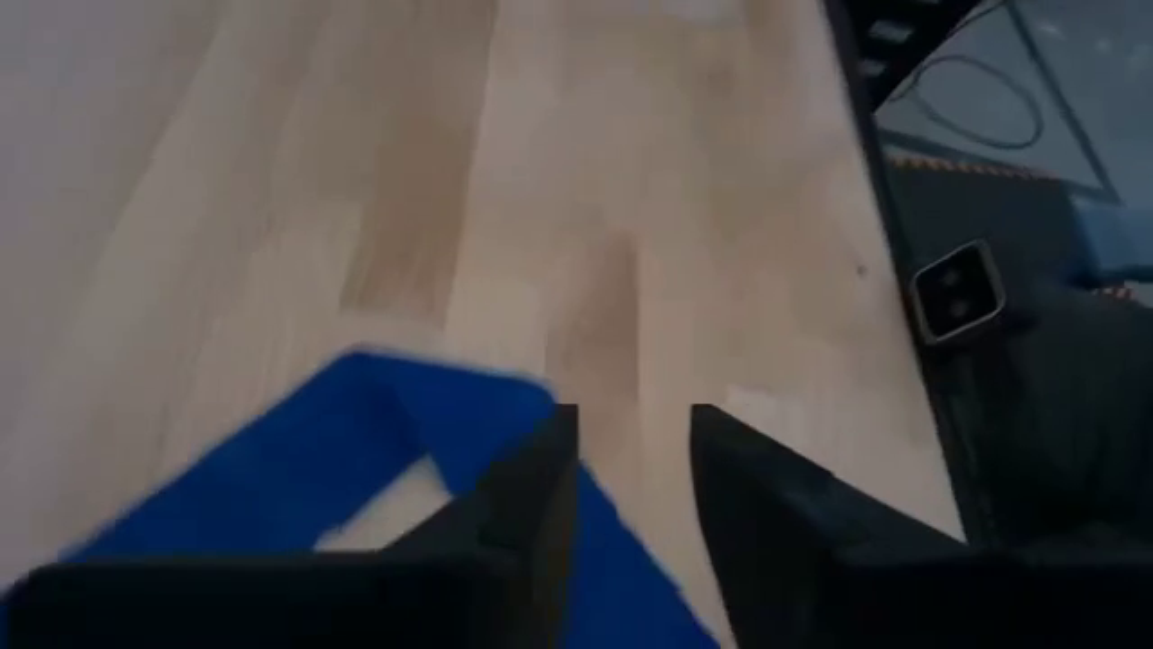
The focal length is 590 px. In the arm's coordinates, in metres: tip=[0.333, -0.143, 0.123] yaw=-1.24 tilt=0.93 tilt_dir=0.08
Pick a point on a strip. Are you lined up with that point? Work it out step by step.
Strip: at (361, 449)
Where the gripper would land if lowered vertically: (500, 550)
Error right in the image ~ -0.054 m
Error up in the image ~ 0.032 m
Image right, in the arm's axes = (cos(yaw), sin(yaw)) = (cos(-1.24), sin(-1.24)) = (0.325, -0.946)
Image up, in the arm's axes = (-sin(yaw), cos(yaw)) = (0.946, 0.325)
Move = error right * image right + error up * image up = -0.054 * (0.325, -0.946) + 0.032 * (0.946, 0.325) = (0.013, 0.061) m
New position = tip + move = (0.333, -0.143) + (0.013, 0.061) = (0.346, -0.082) m
Length of the move = sqrt(0.013**2 + 0.061**2) = 0.062 m
Lined up (within 0.02 m)? 0.062 >= 0.02, so no
